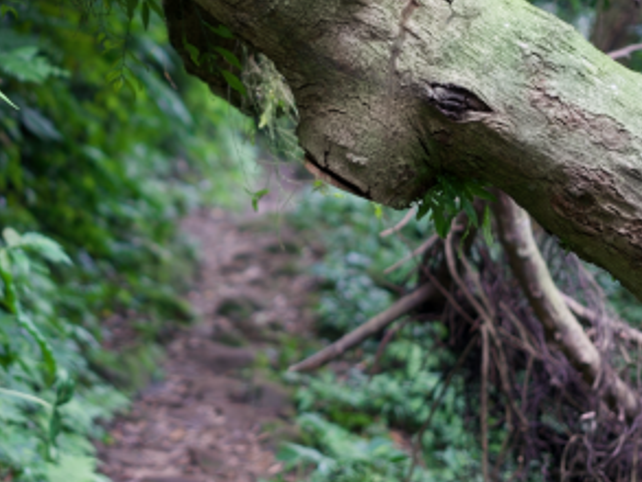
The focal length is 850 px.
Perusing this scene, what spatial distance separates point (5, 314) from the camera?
12.6 feet

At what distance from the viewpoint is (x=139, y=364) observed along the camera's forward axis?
5.99m

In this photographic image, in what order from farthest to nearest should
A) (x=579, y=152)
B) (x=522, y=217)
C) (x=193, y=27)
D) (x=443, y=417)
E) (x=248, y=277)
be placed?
1. (x=248, y=277)
2. (x=443, y=417)
3. (x=522, y=217)
4. (x=193, y=27)
5. (x=579, y=152)

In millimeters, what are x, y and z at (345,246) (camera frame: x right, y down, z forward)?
(217, 50, 8413)

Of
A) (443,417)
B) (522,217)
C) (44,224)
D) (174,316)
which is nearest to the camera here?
(522,217)

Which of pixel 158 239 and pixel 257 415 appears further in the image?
pixel 158 239

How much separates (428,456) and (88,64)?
3708 millimetres

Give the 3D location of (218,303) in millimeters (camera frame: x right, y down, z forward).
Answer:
(-970, 586, 7989)

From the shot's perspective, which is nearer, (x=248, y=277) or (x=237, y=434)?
(x=237, y=434)

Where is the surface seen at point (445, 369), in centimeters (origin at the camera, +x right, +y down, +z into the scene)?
(60, 63, 437)

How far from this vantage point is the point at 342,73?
2.04m

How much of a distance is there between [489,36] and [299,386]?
4.37m

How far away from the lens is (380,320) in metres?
4.23

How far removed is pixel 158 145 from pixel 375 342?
16.7 ft

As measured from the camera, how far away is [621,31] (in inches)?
199

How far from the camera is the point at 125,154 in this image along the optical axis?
8.32m

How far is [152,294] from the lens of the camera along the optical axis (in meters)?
7.15

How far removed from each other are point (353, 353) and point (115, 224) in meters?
2.57

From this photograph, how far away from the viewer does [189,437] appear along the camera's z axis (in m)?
5.36

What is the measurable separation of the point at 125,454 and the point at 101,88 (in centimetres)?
332

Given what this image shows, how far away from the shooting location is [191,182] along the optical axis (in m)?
11.4

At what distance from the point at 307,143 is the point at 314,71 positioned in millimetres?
181

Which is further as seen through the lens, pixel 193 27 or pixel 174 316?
pixel 174 316
